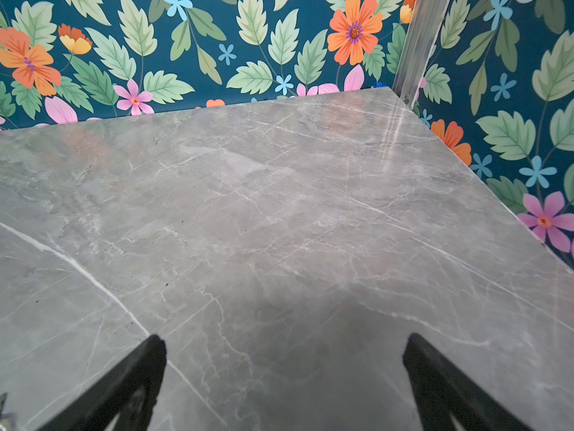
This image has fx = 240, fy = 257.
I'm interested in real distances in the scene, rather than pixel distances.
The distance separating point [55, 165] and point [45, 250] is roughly 5.6 inches.
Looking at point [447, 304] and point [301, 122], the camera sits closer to point [447, 304].
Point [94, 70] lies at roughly 14.2 inches from the camera.
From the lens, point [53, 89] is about 14.6 inches away.
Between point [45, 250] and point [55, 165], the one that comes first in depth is point [45, 250].
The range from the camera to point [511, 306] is 7.1 inches.
